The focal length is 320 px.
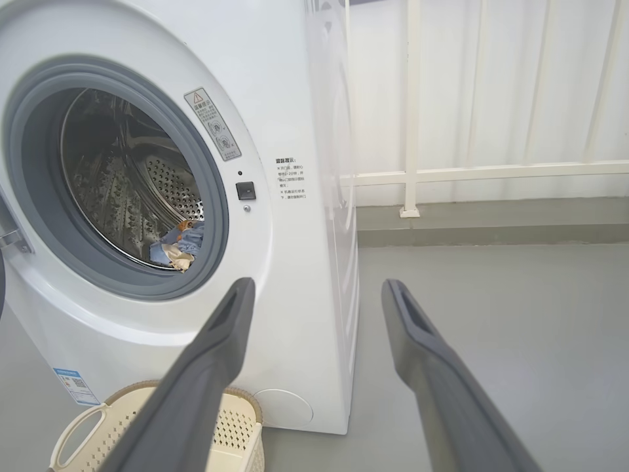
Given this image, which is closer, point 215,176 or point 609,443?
point 215,176

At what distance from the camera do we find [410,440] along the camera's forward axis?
1.725 feet

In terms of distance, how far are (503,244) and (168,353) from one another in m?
0.999

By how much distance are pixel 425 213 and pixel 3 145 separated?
43.39 inches

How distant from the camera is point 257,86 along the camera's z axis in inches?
12.09

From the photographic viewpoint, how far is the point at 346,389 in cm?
51.9

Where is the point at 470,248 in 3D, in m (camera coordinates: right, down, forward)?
(0.501, 0.041, 1.033)

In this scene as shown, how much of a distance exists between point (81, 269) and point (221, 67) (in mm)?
387

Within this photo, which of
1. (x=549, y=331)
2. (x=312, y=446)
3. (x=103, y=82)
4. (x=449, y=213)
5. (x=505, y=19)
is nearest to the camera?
(x=103, y=82)

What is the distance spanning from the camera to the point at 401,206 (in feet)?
3.927

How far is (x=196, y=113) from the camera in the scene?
343 mm

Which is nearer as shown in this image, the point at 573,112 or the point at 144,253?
the point at 144,253

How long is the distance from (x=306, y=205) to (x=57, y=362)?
0.596 m

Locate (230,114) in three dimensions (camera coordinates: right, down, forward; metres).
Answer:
(-0.090, -0.130, 0.338)

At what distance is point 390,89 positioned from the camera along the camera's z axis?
39.63 inches

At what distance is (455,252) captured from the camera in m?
1.024

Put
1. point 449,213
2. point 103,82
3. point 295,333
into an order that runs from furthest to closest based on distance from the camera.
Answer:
point 449,213
point 295,333
point 103,82

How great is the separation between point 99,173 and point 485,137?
3.532 ft

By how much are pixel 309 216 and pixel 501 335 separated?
0.605m

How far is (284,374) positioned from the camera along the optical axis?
480mm

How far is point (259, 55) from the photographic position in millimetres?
295

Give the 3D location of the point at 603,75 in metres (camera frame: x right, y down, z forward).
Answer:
(0.829, -0.461, 0.885)
